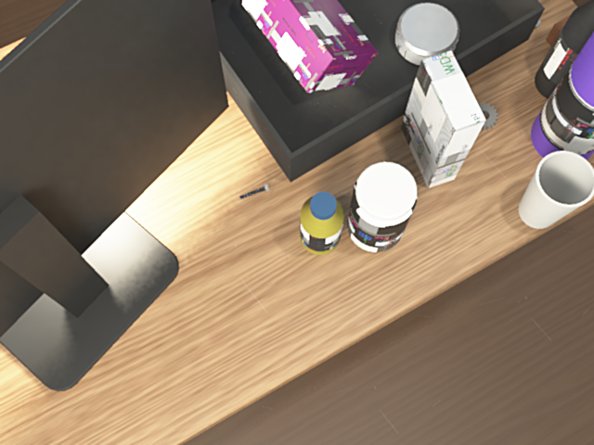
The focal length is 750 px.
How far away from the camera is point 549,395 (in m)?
1.497

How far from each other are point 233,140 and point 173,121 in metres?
0.176

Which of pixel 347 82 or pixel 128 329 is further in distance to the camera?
pixel 347 82

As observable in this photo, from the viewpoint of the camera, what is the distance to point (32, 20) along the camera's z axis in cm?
177.8

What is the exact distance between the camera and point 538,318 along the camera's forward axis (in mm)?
1548

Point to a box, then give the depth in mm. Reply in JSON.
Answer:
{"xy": [315, 40], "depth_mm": 938}

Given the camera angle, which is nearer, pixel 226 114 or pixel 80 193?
pixel 80 193

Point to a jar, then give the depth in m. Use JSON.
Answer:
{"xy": [381, 206], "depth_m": 0.836}

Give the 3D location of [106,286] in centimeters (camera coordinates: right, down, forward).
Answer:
(-23.6, 8.0, 92.5)

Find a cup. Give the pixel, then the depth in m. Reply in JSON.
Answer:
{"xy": [559, 184], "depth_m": 0.941}

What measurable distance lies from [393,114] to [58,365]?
53.0 cm

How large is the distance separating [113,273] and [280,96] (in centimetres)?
32.6

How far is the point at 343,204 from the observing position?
0.976m

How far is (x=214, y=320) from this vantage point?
926mm

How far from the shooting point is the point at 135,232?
3.125 feet

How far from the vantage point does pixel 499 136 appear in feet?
3.309

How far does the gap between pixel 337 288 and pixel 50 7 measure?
1.221 meters

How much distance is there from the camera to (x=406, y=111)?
962 mm

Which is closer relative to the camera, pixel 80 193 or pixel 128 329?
pixel 80 193

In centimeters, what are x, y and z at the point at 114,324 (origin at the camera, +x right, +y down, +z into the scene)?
(-22.3, 12.4, 91.4)
